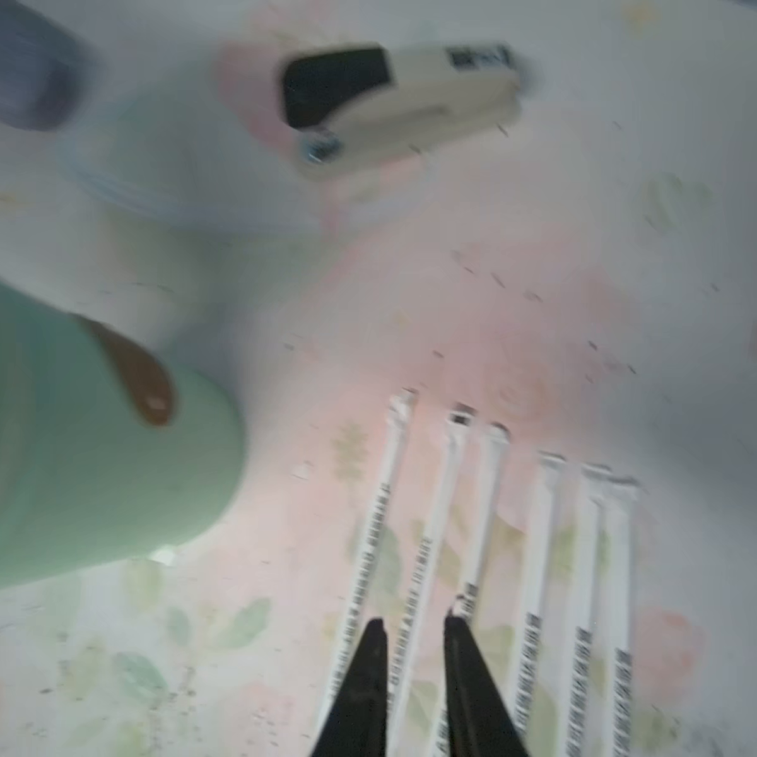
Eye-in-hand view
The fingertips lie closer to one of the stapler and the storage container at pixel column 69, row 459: the storage container.
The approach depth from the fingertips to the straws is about 13.5 cm.
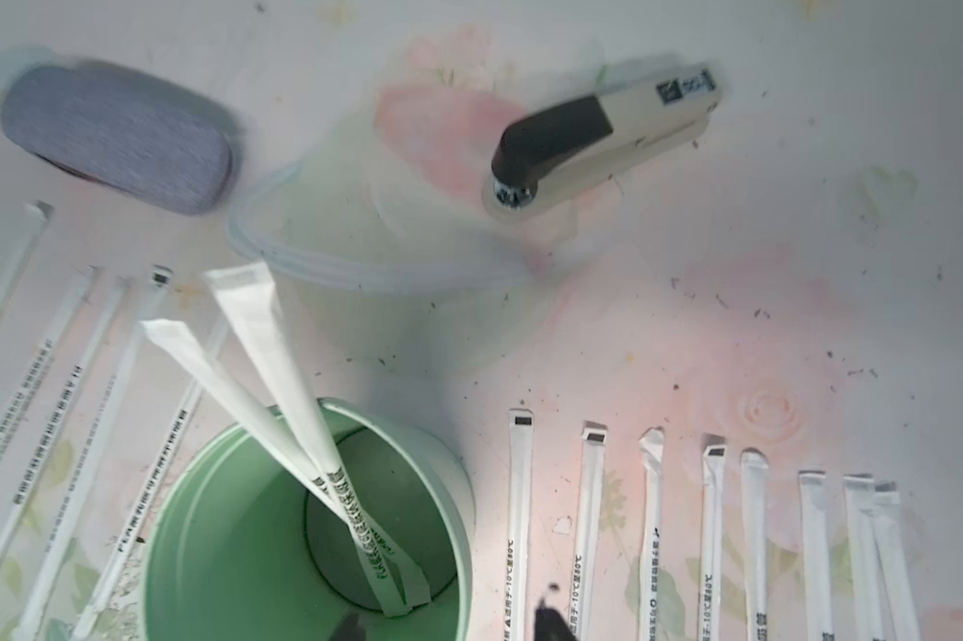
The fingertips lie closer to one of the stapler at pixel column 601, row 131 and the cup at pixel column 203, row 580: the cup.
